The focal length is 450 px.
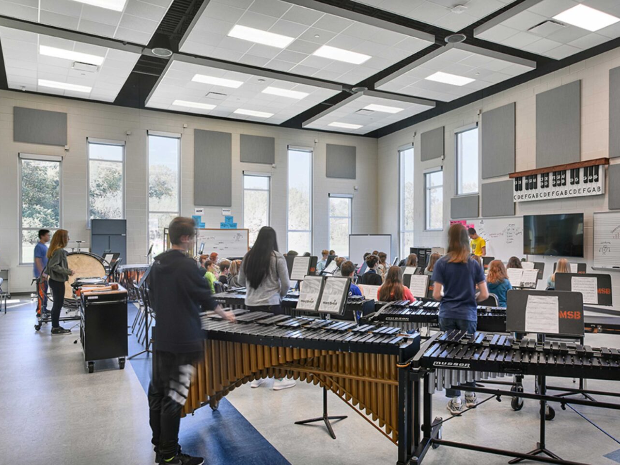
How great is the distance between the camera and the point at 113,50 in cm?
863

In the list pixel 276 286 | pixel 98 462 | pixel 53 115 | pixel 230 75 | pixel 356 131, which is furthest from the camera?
pixel 356 131

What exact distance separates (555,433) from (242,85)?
30.6ft

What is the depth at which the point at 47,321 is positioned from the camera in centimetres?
781

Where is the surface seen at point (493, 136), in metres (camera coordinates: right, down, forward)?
(4.57, -2.38, 11.19)

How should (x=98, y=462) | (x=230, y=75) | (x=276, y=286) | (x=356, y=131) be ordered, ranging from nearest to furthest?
1. (x=98, y=462)
2. (x=276, y=286)
3. (x=230, y=75)
4. (x=356, y=131)

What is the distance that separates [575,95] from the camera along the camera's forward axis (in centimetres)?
924

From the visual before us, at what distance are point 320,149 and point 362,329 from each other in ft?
40.7

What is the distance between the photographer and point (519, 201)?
34.2ft

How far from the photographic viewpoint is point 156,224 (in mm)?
12939

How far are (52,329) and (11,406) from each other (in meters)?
3.26

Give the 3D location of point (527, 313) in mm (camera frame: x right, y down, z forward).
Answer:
(1557, 580, 3212)

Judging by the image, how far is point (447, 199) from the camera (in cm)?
1279

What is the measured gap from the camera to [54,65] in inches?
373

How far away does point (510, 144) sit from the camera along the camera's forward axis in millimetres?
10720

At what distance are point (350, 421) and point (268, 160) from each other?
11.4 meters

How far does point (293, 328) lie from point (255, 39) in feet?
20.9

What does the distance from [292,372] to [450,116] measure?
11.2 metres

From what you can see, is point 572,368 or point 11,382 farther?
point 11,382

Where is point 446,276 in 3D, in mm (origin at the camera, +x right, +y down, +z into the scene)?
(1144, 370, 3772)

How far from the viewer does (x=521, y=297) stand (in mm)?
3264

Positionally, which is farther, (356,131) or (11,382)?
(356,131)

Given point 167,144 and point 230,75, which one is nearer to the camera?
point 230,75
